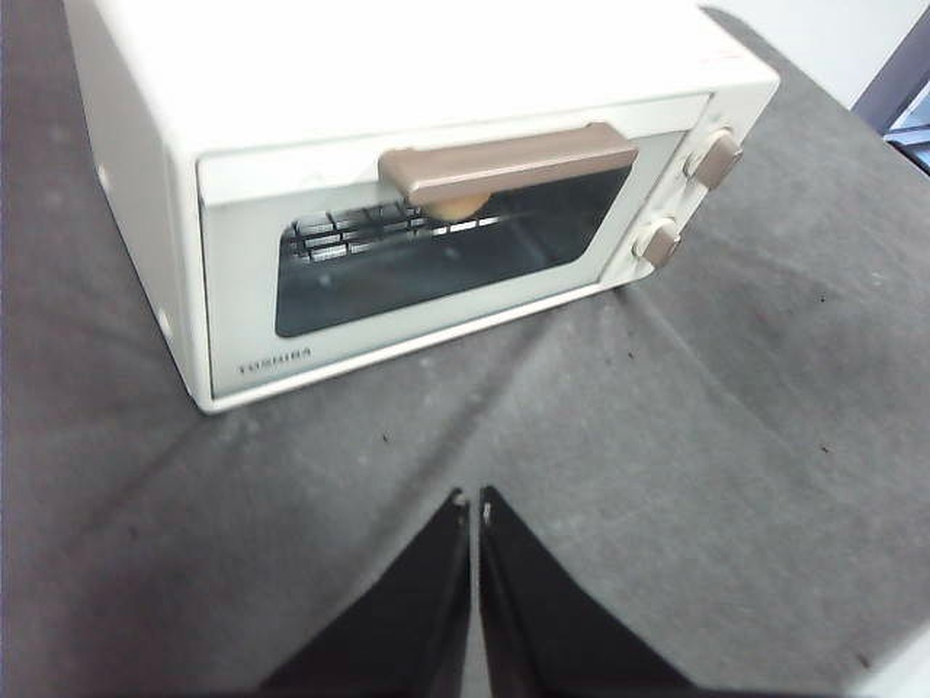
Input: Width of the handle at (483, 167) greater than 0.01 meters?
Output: Yes
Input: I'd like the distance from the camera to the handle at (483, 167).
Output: 29.0 centimeters
